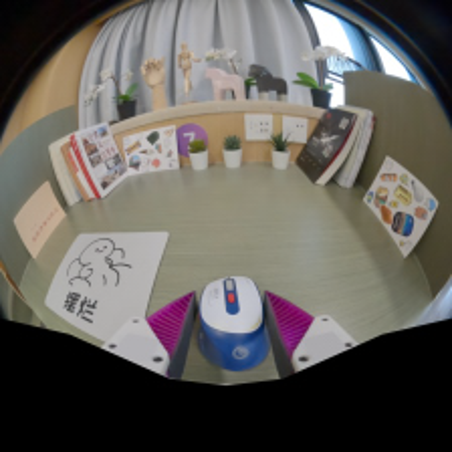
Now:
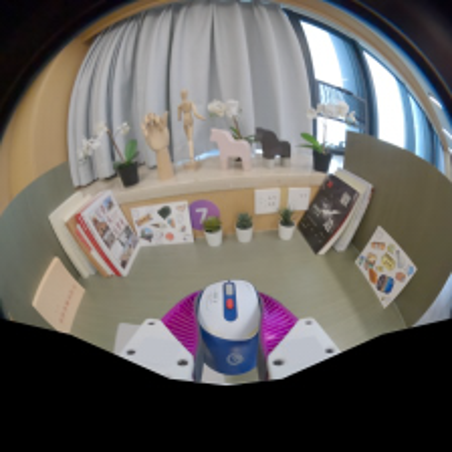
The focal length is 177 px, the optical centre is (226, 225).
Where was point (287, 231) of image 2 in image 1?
[281, 157]
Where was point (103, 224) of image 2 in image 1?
[93, 146]
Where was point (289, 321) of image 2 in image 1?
on the gripper
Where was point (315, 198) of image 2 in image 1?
[314, 132]
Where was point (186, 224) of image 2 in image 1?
[173, 149]
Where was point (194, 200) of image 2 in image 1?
[182, 124]
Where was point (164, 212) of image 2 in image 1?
[152, 138]
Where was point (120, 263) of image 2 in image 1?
[100, 183]
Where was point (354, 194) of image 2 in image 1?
[352, 117]
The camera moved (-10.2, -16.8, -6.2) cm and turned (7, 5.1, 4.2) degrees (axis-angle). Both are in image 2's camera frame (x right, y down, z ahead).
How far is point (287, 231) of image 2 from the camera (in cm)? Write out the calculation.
Same point in image 1: (281, 157)
Lens distortion: too large to triangulate
Estimated depth ≈ 57.3 cm
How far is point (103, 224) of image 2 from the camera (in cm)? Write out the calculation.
Same point in image 1: (93, 146)
Lens distortion: too large to triangulate
Estimated depth ≈ 44.1 cm
